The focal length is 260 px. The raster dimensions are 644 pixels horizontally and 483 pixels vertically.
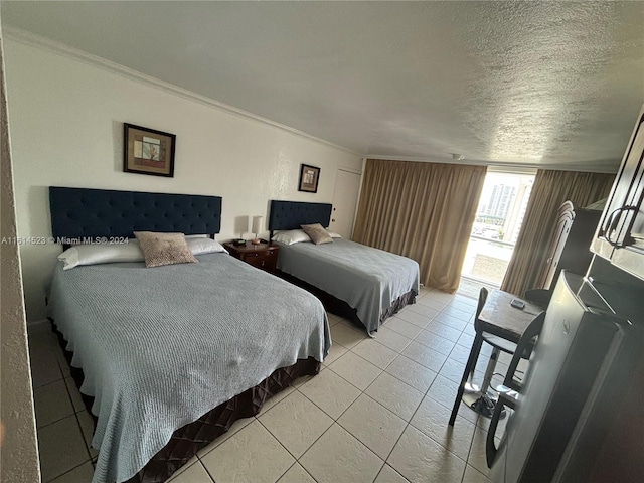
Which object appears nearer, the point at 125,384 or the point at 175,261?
the point at 125,384

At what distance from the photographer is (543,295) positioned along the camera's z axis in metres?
2.24

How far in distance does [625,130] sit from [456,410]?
2482 millimetres

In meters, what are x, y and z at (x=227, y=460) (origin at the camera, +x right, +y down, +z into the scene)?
(-0.54, 1.25, 1.51)

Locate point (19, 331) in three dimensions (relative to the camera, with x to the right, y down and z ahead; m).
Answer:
(-0.49, 0.14, 0.43)

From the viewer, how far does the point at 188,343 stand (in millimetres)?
1409

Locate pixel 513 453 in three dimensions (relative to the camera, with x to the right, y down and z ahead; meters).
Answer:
(0.65, 0.72, 0.90)

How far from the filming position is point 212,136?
303 centimetres

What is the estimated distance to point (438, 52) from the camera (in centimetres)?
137

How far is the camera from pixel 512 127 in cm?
236

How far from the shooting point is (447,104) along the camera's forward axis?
6.66 feet

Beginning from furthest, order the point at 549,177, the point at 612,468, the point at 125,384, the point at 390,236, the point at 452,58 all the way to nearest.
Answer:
the point at 390,236
the point at 549,177
the point at 452,58
the point at 125,384
the point at 612,468

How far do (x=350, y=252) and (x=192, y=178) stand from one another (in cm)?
223

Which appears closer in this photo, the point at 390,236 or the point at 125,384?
the point at 125,384

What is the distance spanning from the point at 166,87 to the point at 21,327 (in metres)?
2.81

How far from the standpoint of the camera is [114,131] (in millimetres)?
2365

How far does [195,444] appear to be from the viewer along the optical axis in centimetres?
150

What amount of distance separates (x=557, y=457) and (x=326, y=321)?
1666mm

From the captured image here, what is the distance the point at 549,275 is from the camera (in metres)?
2.57

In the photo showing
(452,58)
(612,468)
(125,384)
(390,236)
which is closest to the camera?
(612,468)

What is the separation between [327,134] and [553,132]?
8.16 feet

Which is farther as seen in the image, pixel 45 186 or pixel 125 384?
pixel 45 186

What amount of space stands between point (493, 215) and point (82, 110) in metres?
6.85
